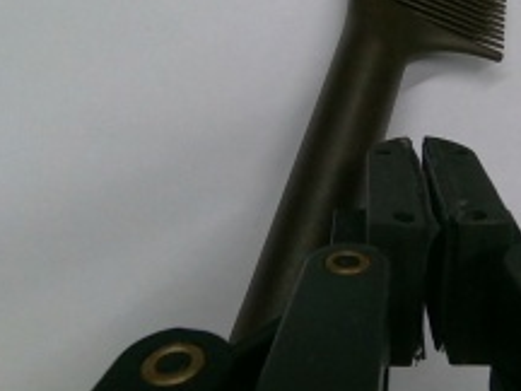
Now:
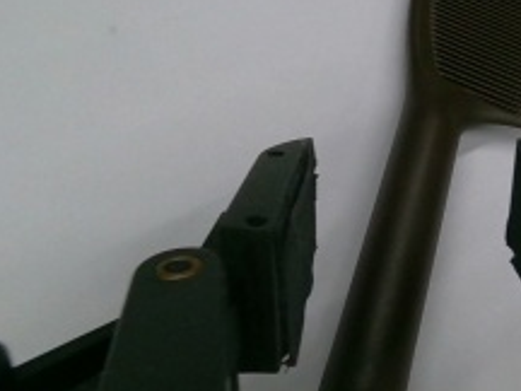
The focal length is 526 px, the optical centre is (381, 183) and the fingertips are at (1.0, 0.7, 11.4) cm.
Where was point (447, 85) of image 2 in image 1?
[394, 7]
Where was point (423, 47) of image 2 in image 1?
out of view
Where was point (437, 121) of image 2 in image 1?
[378, 47]
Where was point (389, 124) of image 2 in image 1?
[329, 52]
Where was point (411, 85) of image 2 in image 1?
[352, 7]
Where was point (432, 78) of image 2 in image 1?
out of view
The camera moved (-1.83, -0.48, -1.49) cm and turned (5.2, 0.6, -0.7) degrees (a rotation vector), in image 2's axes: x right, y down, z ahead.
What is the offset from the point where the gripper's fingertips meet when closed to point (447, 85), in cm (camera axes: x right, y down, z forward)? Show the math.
Same point in image 1: (394, 7)
Lens distortion: small
Without the rotation = (394, 7) rotated by (-5.2, -0.6, 0.7) degrees = (390, 59)
Parallax in x = 390 - 447 = -57 px
Pixels from centre = 390 - 381 = 9 px
Depth = (focal length × move right - pixels from centre × move ahead) / parallax = (526 × (-1.83) - 9 × (-1.49)) / (-57) = (-962.58 - (-13.41)) / (-57) = -949.17 / (-57) = 16.7 cm
Right of the camera = (x - centre x) × depth / focal length = (447 - 381) × 16.7 / 526 = 2.1 cm
Down from the camera = (y - centre y) × depth / focal length = (85 - 183) × 16.7 / 526 = -3.1 cm
Offset = (right, down, depth) - fingertips = (2.1, -3.1, 16.7) - (1.0, 0.7, 11.4) = (1.1, -3.8, 5.3) cm
Would the fingertips close on that exact spot? no
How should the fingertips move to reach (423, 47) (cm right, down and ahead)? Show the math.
Same point in image 1: out of view, so can't triangulate
Estimated depth ≈ 17.1 cm
Right of the camera = (x - centre x) × depth / focal length = (423 - 381) × 17.1 / 526 = 1.4 cm
Down from the camera = (y - centre y) × depth / focal length = (47 - 183) × 17.1 / 526 = -4.4 cm
Offset = (right, down, depth) - fingertips = (1.4, -4.4, 17.1) - (1.0, 0.7, 11.4) = (0.4, -5.1, 5.7) cm
Would the fingertips close on that exact spot? no
